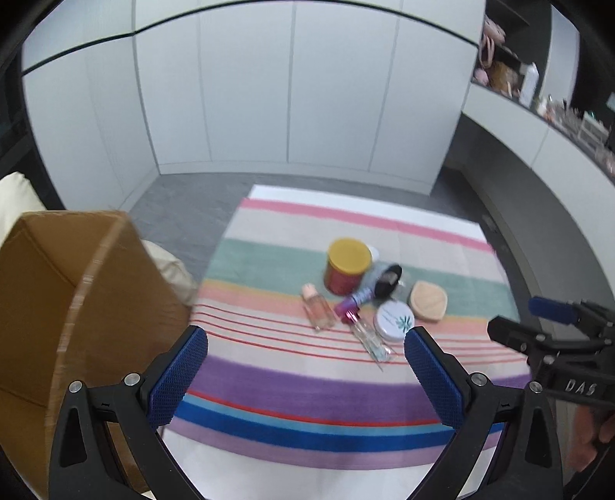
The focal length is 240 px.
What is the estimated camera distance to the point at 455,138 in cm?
150.1

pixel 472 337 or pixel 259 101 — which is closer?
pixel 472 337

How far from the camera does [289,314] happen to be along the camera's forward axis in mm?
298

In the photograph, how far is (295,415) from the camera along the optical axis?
21.4cm

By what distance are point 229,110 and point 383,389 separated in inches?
51.32

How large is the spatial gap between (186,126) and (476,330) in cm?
150.5

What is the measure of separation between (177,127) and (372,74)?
1.091m

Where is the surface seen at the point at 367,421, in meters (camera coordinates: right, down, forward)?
(0.069, 0.193, 0.211)

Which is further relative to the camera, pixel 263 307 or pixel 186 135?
pixel 186 135

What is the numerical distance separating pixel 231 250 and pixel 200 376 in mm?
197

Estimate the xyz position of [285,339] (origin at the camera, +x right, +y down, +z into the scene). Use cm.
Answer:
(-2.7, 11.0, 27.4)

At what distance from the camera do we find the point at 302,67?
869mm

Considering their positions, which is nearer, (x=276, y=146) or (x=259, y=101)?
(x=259, y=101)

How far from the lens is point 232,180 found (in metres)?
1.287

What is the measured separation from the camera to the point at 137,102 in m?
0.900

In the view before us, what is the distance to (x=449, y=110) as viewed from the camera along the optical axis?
0.918m

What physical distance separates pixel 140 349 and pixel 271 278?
0.668ft

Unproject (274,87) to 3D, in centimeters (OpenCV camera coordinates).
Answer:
(-15.6, -79.2, 95.1)

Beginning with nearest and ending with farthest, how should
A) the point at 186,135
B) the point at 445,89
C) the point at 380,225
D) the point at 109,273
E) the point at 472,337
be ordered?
1. the point at 109,273
2. the point at 472,337
3. the point at 380,225
4. the point at 445,89
5. the point at 186,135

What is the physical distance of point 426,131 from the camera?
103.8cm

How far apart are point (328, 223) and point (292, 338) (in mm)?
216

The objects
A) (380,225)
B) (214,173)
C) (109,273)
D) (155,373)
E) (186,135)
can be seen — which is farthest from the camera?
(214,173)

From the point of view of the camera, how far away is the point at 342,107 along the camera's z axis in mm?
1012
